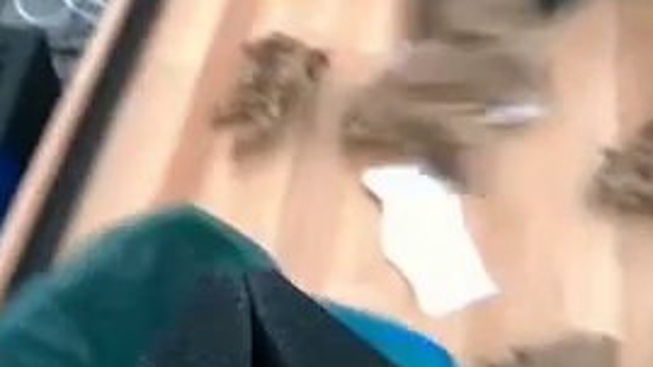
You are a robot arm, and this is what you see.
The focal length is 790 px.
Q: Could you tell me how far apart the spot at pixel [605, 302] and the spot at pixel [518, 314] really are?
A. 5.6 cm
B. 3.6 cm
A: A
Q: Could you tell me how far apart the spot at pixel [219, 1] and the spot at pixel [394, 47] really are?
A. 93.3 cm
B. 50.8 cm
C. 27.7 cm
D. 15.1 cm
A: D
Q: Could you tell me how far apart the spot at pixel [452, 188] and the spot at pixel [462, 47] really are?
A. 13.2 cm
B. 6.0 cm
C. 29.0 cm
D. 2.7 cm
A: A
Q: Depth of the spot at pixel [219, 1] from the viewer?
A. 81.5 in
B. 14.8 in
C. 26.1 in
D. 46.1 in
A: C
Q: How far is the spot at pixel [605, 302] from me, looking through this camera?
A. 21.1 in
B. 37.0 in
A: A
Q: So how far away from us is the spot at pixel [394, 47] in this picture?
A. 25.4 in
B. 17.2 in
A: A
